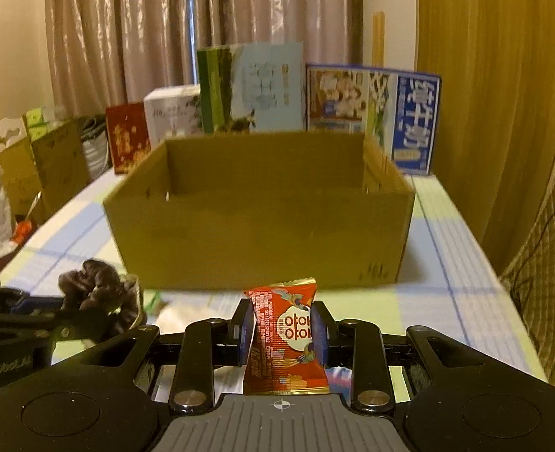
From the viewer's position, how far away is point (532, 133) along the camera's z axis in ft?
2.062

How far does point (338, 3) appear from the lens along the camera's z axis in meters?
1.176

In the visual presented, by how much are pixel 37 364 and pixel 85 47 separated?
6.528 feet

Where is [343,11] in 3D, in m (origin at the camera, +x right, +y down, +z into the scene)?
(0.304, -1.001, 1.188)

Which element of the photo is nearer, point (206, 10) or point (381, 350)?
point (381, 350)

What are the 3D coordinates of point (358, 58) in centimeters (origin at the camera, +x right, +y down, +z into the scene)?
(38.6, -80.6, 131.9)

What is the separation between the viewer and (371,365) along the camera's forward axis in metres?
0.070

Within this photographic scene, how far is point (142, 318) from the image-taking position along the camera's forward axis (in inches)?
7.13

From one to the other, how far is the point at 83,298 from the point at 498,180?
940 mm

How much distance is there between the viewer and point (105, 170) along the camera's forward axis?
1542 mm

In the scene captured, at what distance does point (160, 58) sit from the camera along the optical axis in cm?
139.9

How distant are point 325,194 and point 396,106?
15.88 inches

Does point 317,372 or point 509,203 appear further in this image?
point 509,203

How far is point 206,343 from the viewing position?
3.19 inches

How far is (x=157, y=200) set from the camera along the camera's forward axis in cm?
30.2

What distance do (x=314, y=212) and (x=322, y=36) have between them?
1354mm

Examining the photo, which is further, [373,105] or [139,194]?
[373,105]
